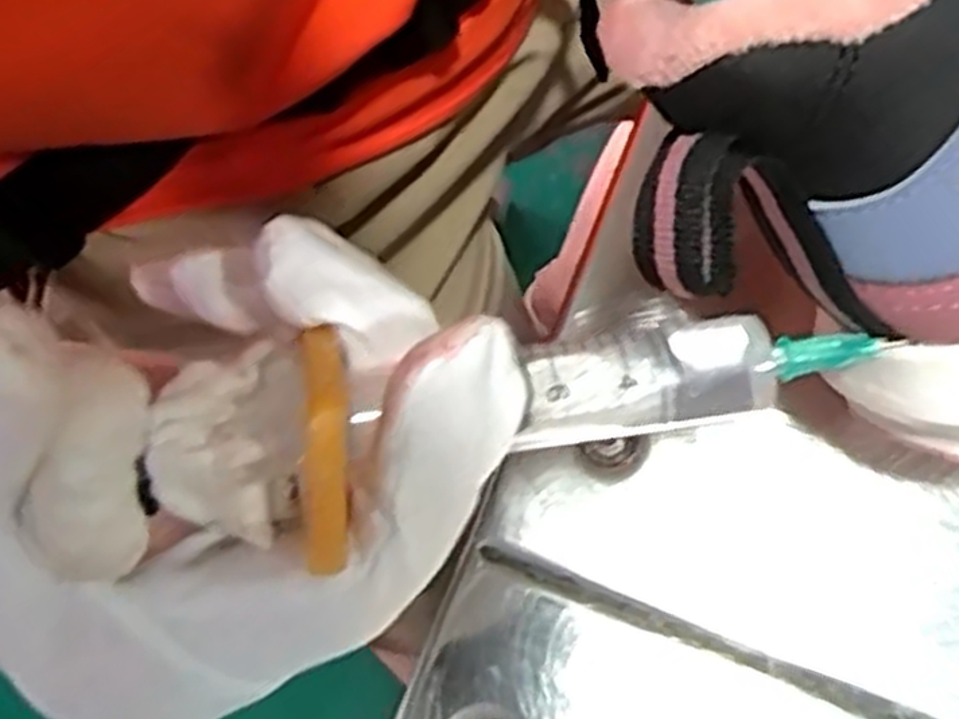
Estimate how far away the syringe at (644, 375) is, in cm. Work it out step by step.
Opposite edges: (181, 528), (857, 335)
Real span ≈ 11.3 cm
Span in the image = √((857 − 181)² + (528 − 335)²) = 703 px
Focal length ≈ 1060 px
Distance = focal length × real span / span in the image = 1060 × 11.3 / 703 = 17.0 cm
